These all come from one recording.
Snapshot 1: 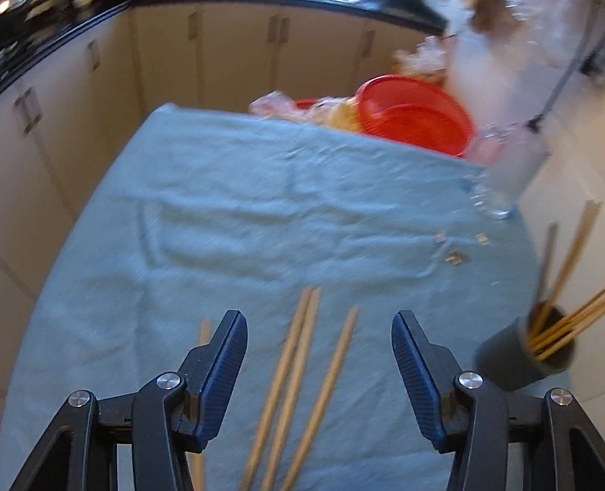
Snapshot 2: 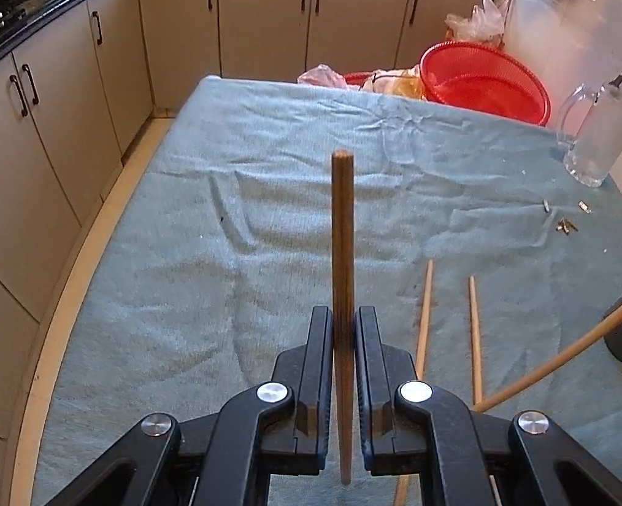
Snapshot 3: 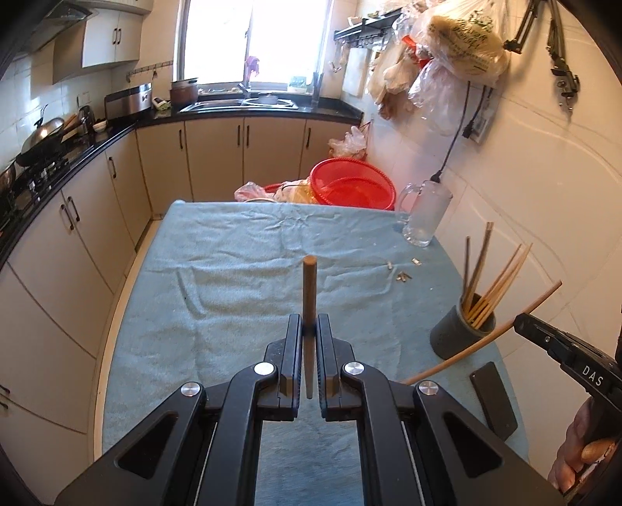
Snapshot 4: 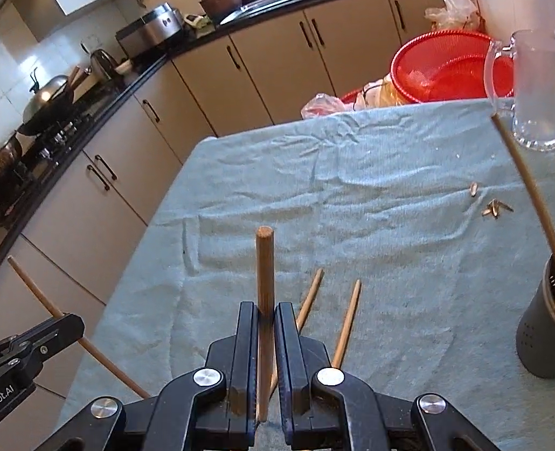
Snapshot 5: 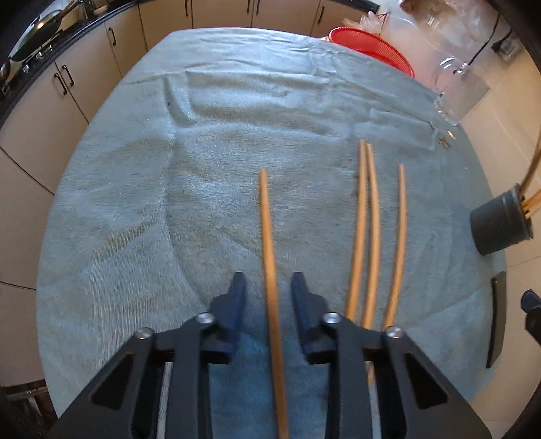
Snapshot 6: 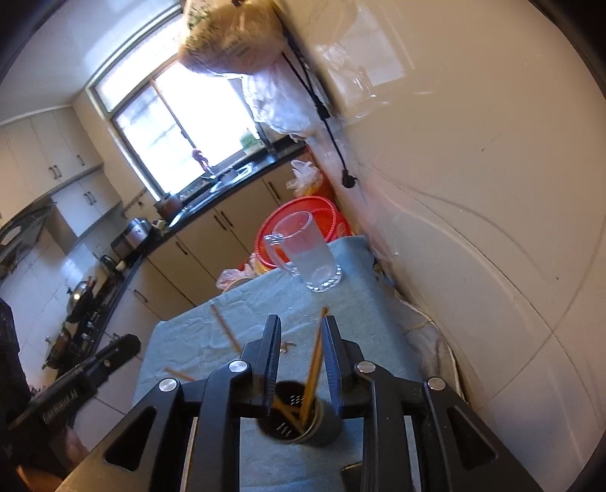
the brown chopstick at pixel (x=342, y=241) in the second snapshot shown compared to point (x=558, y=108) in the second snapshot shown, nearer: brown chopstick at pixel (x=342, y=241) in the second snapshot shown
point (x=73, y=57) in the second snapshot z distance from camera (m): 0.908
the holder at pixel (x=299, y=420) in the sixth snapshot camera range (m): 0.239
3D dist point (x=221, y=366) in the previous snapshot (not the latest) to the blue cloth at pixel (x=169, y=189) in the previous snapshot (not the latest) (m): 0.137
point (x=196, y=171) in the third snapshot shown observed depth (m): 1.368
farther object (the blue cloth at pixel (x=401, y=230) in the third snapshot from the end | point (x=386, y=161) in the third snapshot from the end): point (x=386, y=161) in the third snapshot from the end
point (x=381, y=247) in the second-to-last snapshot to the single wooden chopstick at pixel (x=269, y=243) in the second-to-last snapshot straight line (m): 0.099
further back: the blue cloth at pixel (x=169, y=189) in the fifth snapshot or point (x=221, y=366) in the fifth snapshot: blue cloth at pixel (x=169, y=189) in the fifth snapshot
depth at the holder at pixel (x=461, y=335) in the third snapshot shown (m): 0.298
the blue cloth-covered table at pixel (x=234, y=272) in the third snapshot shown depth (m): 0.413
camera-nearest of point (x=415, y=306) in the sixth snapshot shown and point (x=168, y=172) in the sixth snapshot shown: point (x=415, y=306) in the sixth snapshot shown
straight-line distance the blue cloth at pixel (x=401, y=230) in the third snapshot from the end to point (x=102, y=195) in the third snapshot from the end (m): 1.101
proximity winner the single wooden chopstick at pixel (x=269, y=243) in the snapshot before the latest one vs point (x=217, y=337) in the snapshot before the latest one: point (x=217, y=337) in the snapshot before the latest one
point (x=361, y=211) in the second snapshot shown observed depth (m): 0.396
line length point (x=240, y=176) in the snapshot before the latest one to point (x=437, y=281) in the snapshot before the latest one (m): 0.221
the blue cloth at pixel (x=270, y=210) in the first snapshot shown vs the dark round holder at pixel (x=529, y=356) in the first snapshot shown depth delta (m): 0.183
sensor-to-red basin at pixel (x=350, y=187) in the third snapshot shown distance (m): 1.003
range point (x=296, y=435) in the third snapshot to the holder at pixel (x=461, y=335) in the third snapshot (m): 0.274
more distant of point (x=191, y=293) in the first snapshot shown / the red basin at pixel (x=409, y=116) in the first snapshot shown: red basin at pixel (x=409, y=116) in the first snapshot shown
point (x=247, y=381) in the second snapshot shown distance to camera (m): 0.280
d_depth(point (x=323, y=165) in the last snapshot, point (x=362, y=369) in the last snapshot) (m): 1.019
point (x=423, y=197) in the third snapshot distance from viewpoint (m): 0.491
